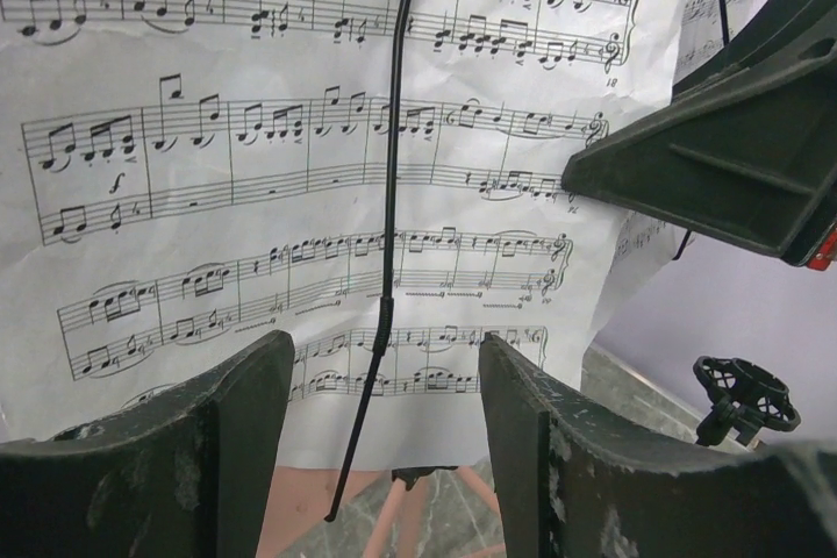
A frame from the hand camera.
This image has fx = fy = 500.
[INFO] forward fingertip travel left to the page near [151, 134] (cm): 2.9
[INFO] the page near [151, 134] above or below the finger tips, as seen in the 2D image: above
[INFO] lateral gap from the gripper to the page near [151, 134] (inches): left by 2.3
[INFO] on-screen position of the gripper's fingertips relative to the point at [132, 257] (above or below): below
